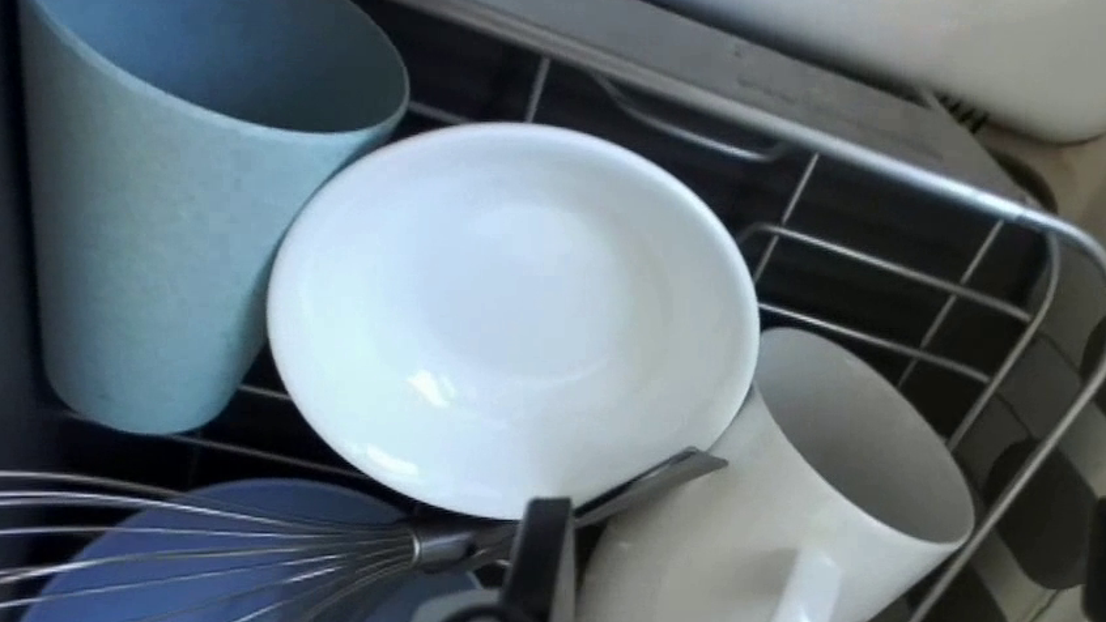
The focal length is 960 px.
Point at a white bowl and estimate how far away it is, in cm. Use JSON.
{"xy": [511, 311], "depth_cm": 29.1}
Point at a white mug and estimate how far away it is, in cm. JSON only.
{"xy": [737, 576], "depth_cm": 29.9}
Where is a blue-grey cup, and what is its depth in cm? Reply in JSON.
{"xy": [215, 82], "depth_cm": 27.5}
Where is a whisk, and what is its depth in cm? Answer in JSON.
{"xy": [209, 572], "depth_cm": 32.7}
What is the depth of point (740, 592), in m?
0.300
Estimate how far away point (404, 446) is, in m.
0.297
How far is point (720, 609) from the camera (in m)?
0.306
